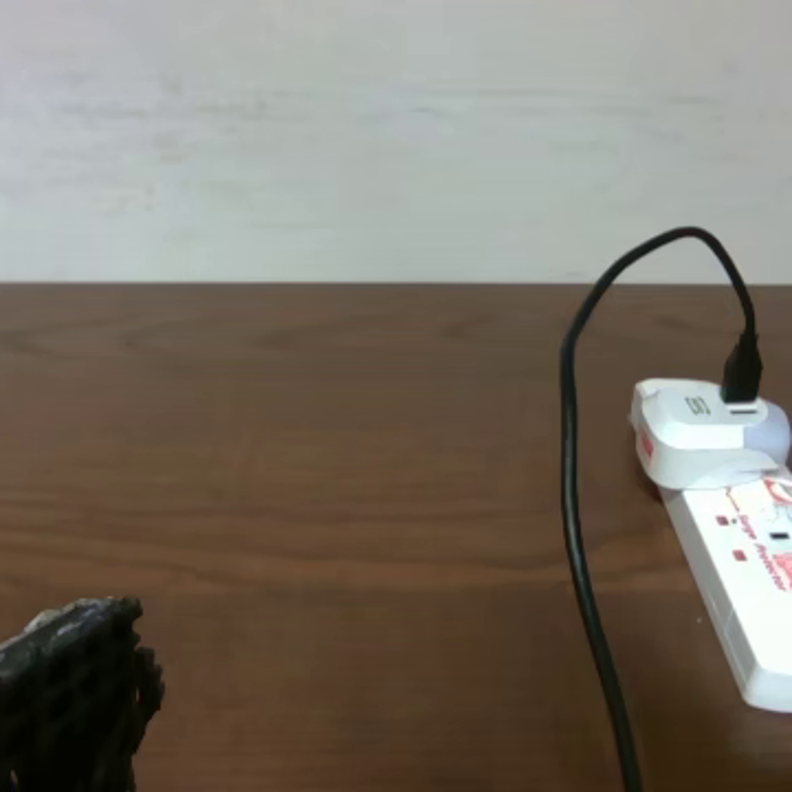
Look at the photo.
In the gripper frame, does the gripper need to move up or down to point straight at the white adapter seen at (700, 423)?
To aim directly at the white adapter seen at (700, 423), the end effector must shift, in its own frame, down.

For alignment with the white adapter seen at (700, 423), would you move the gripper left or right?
Horizontally, the white adapter seen at (700, 423) is offset from the gripper to the right.

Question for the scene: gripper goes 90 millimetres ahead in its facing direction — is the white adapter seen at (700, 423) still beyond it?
Yep.

